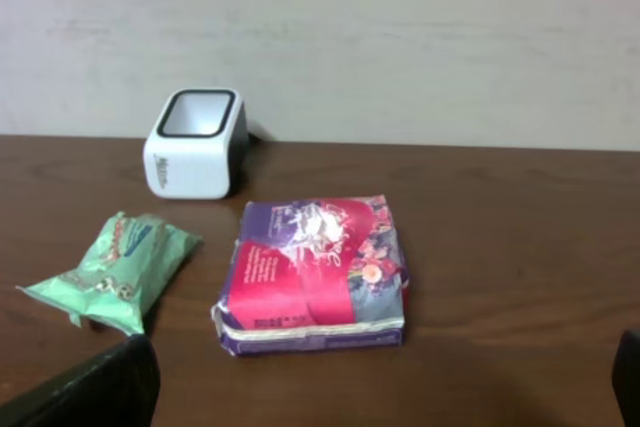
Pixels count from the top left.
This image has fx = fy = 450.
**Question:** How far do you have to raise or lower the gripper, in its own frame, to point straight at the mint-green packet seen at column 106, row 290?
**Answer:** down 0.107 m

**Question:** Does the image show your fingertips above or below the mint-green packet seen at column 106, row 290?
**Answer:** below

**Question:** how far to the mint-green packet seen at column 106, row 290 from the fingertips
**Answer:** 0.286 m

